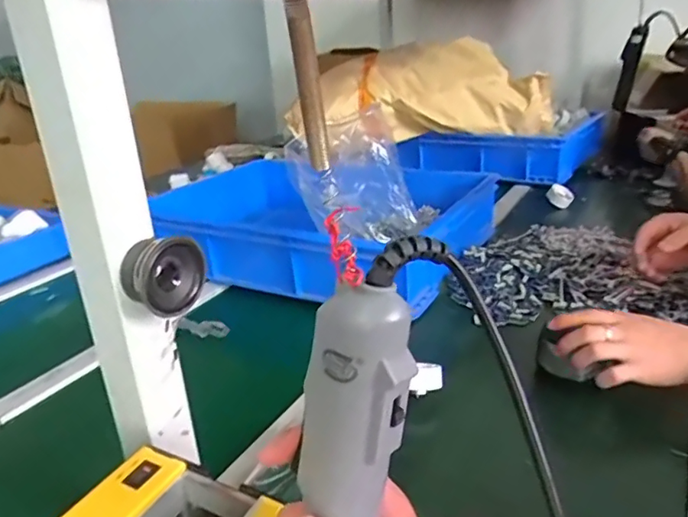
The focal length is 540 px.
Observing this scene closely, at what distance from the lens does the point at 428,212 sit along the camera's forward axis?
101.7cm

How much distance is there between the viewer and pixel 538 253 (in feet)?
3.04

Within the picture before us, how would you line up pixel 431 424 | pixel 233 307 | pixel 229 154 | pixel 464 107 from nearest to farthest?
pixel 431 424 < pixel 233 307 < pixel 464 107 < pixel 229 154

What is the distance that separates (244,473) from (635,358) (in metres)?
0.42

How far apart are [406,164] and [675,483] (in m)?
1.00

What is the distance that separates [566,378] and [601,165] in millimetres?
960

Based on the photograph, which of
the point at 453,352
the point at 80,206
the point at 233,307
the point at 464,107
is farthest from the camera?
the point at 464,107

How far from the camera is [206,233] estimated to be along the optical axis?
0.92 meters

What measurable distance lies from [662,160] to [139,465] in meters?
1.33

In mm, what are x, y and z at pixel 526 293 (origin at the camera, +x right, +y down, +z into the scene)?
(280, 53, 832)

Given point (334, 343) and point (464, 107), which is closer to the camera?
point (334, 343)

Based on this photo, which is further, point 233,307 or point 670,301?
point 233,307

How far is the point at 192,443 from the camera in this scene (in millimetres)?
436

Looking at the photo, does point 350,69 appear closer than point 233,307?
No

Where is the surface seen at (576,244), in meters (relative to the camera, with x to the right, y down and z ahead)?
(0.417, -0.025, 0.974)

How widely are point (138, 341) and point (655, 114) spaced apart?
160.3 centimetres

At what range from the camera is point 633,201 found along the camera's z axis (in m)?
1.27

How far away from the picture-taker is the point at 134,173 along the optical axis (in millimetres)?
356

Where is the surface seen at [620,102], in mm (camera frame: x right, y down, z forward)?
(875, -493, 1717)

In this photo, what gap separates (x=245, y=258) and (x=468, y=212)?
1.406ft

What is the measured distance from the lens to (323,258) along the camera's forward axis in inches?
32.10

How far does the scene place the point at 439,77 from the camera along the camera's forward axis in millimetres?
1320

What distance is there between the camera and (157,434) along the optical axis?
1.334 ft
